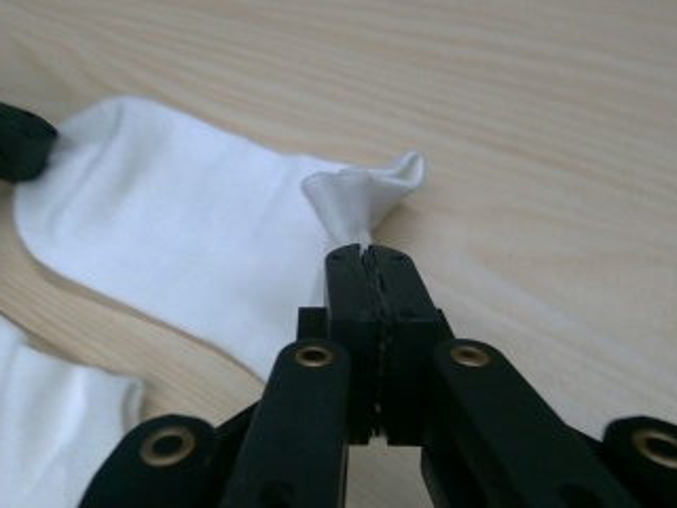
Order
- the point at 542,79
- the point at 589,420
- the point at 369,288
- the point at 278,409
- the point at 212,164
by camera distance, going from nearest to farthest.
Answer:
the point at 278,409 < the point at 369,288 < the point at 589,420 < the point at 212,164 < the point at 542,79

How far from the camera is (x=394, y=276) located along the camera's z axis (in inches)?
3.31

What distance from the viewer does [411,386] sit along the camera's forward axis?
0.073 metres

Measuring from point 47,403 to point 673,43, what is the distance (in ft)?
0.941

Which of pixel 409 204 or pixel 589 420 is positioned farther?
pixel 409 204

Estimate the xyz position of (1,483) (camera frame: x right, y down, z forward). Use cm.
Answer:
(-9.4, 6.4, 12.5)

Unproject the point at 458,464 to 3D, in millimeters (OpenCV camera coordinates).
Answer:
(17, 30, 65)

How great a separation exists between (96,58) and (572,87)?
22.9 cm

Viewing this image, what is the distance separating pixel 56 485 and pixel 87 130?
0.445ft

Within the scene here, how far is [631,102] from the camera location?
0.193 meters

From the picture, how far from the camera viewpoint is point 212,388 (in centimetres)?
14.0

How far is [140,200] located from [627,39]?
227 mm

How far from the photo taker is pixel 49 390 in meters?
0.135

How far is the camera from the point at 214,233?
16.6cm

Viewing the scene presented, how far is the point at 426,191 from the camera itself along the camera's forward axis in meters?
0.175

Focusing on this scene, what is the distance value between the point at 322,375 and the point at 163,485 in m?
0.024

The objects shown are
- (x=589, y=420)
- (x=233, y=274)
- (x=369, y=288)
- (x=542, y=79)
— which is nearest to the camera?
(x=369, y=288)

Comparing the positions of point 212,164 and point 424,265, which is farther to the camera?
point 212,164

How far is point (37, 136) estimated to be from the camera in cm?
16.9

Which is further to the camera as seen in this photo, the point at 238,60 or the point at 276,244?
the point at 238,60

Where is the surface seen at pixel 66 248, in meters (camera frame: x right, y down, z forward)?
(-0.100, -0.002, 0.165)

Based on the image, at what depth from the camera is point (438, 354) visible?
0.226ft
